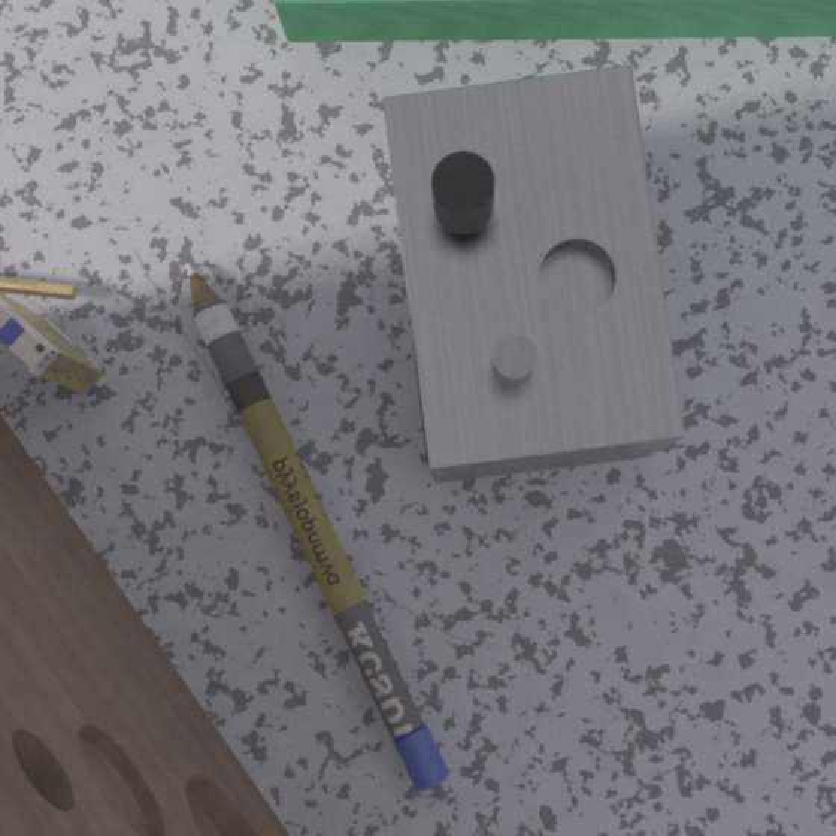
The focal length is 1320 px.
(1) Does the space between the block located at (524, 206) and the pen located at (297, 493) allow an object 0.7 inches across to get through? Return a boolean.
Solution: true
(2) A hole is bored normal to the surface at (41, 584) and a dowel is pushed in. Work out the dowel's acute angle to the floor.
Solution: approx. 0 deg
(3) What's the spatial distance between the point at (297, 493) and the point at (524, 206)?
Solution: approx. 3.9 inches
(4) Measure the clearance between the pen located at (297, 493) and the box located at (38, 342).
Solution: approx. 1.1 inches
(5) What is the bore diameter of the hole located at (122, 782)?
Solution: approx. 1.1 inches
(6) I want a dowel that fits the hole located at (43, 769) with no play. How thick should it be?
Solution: approx. 0.6 inches
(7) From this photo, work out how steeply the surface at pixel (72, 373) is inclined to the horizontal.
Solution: approx. 90 deg
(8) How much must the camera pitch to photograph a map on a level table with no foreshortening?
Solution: approx. 6 deg
